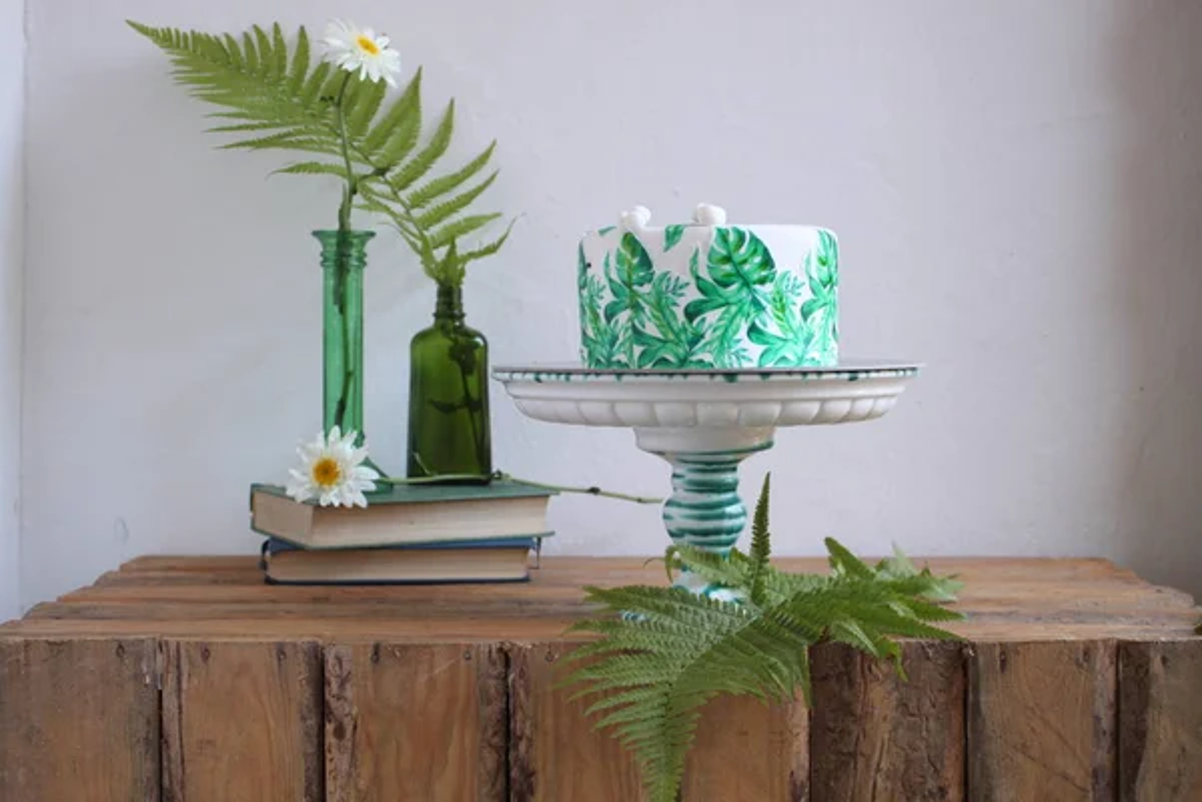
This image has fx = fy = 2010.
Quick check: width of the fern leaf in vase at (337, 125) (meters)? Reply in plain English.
A gripper closing on the fern leaf in vase at (337, 125) needs an opening of about 0.12 m.

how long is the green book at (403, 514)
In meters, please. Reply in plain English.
The physical length of the green book at (403, 514) comes to roughly 0.22 m.

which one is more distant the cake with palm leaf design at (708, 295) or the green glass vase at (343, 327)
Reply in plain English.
As for the cake with palm leaf design at (708, 295) and the green glass vase at (343, 327), the farther away is the green glass vase.

